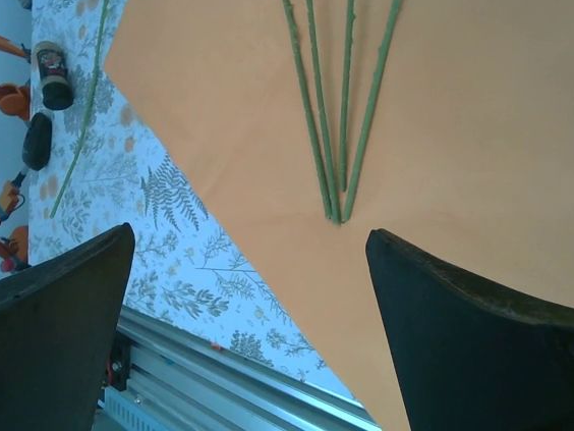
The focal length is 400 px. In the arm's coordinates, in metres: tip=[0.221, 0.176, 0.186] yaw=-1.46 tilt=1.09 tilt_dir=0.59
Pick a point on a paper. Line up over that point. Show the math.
Paper: pixel (469, 173)
Going straight down, the gripper lands at: (417, 219)
Gap right in the picture ≈ 0.034 m
Gap up in the picture ≈ 0.030 m
Picture right, in the arm's axes = (cos(yaw), sin(yaw)) = (cos(-1.46), sin(-1.46)) = (0.111, -0.994)
Picture up, in the arm's axes = (-sin(yaw), cos(yaw)) = (0.994, 0.111)
Move = gap right × picture right + gap up × picture up = 0.034 × (0.111, -0.994) + 0.030 × (0.994, 0.111) = (0.034, -0.030) m
Target = tip + move = (0.221, 0.176) + (0.034, -0.030) = (0.255, 0.146) m
Distance to move = √(0.034² + (-0.030)²) = 0.045 m
Lined up before the move (within 0.02 m)? 0.045 ≥ 0.02, so no
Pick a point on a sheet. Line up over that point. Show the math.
Sheet: pixel (193, 280)
Going straight down, the gripper lands at: (417, 219)
Gap right in the picture ≈ -0.238 m
Gap up in the picture ≈ -0.074 m
Picture right, in the arm's axes = (cos(yaw), sin(yaw)) = (cos(-1.46), sin(-1.46)) = (0.111, -0.994)
Picture up, in the arm's axes = (-sin(yaw), cos(yaw)) = (0.994, 0.111)
Move = gap right × picture right + gap up × picture up = -0.238 × (0.111, -0.994) + (-0.074) × (0.994, 0.111) = (-0.100, 0.228) m
Target = tip + move = (0.221, 0.176) + (-0.100, 0.228) = (0.121, 0.404) m
Distance to move = √((-0.100)² + 0.228²) = 0.249 m
Lined up before the move (within 0.02 m)? 0.249 ≥ 0.02, so no
